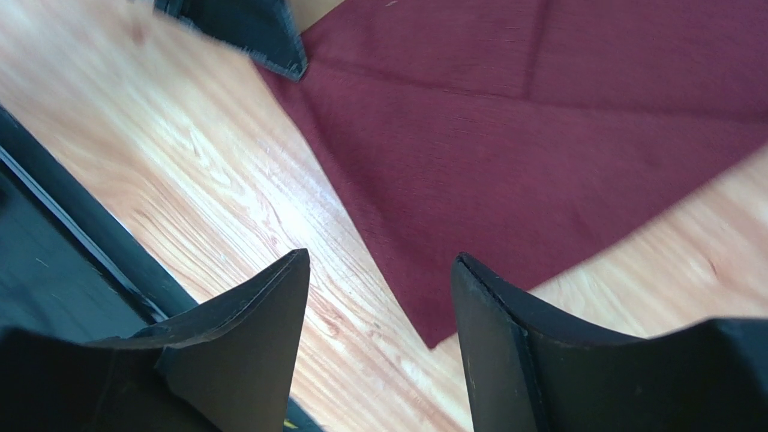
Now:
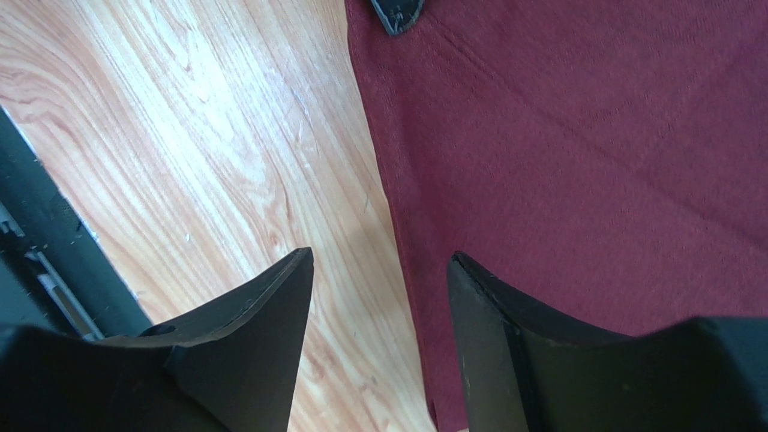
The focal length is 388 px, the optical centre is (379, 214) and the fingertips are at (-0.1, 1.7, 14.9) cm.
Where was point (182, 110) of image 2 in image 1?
[198, 176]
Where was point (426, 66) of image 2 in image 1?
[328, 88]
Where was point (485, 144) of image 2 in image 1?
[389, 122]
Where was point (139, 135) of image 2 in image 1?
[180, 203]
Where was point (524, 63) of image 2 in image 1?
[395, 58]
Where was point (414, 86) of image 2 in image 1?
[325, 104]
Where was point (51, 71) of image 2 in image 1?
[128, 183]
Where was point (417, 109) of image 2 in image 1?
[332, 117]
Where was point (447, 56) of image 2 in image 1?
[339, 77]
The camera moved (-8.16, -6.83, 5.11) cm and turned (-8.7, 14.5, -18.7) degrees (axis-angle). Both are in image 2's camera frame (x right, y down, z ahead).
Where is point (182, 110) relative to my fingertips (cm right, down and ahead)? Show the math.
Match in image 1: (198, 176)
Lens distortion: small
With the camera's turn undone = (198, 176) rotated by (8.7, -14.5, 18.7) degrees = (88, 17)
Shift in x = 88 − 182 = -94 px
Pixels from centre = 88 − 379 = -291 px
Depth = (focal length × move right − pixels from centre × move ahead) / shift = (388 × (-8.16) − (-291) × 5.11) / (-94) = (-3166.08 − (-1487.01)) / (-94) = -1679.07 / (-94) = 17.9 cm
Right of the camera = (x − centre x) × depth / focal length = (182 − 379) × 17.9 / 388 = -9.1 cm
Down from the camera = (y − centre y) × depth / focal length = (110 − 214) × 17.9 / 388 = -4.8 cm
Offset = (right, down, depth) − fingertips = (-9.1, -4.8, 17.9) − (-0.1, 1.7, 14.9) = (-9.0, -6.5, 3.0) cm
Between the fingers? no
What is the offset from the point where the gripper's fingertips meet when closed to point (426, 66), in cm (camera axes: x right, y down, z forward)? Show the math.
Match in image 1: (328, 88)
Lens distortion: small
With the camera's turn undone = (328, 88) rotated by (8.7, -14.5, 18.7) degrees = (277, -18)
Shift in x = 277 − 426 = -149 px
Pixels from centre = 277 − 379 = -102 px
Depth = (focal length × move right − pixels from centre × move ahead) / shift = (388 × (-8.16) − (-102) × 5.11) / (-149) = (-3166.08 − (-521.22)) / (-149) = -2644.86 / (-149) = 17.8 cm
Right of the camera = (x − centre x) × depth / focal length = (426 − 379) × 17.8 / 388 = 2.2 cm
Down from the camera = (y − centre y) × depth / focal length = (66 − 214) × 17.8 / 388 = -6.8 cm
Offset = (right, down, depth) − fingertips = (2.2, -6.8, 17.8) − (-0.1, 1.7, 14.9) = (2.3, -8.5, 2.9) cm
Between the fingers? no
